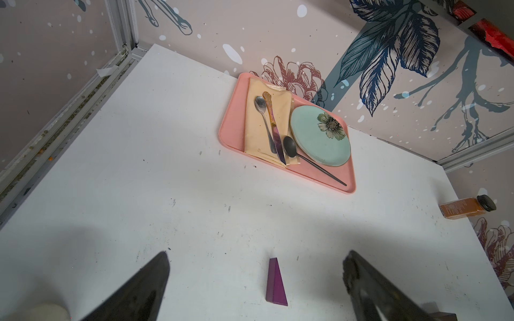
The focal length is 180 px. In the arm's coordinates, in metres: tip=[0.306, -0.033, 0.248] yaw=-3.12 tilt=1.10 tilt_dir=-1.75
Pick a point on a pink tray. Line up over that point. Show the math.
Pink tray: pixel (233, 124)
Where the gripper would land: (199, 277)
Gap right in the image ≈ 0.028 m
Gap up in the image ≈ 0.295 m
Image right, in the arm's axes = (cos(yaw), sin(yaw)) = (cos(-3.12), sin(-3.12)) = (-1.000, -0.022)
Image up, in the arm's axes = (-sin(yaw), cos(yaw)) = (0.022, -1.000)
Move = gap right × image right + gap up × image up = 0.028 × (-1.000, -0.022) + 0.295 × (0.022, -1.000) = (-0.022, -0.296) m
Goal = tip + move = (0.306, -0.033) + (-0.022, -0.296) = (0.284, -0.329) m
Distance to move = √((-0.022)² + (-0.296)²) = 0.297 m
Already lined up (within 0.02 m)? 0.297 ≥ 0.02, so no
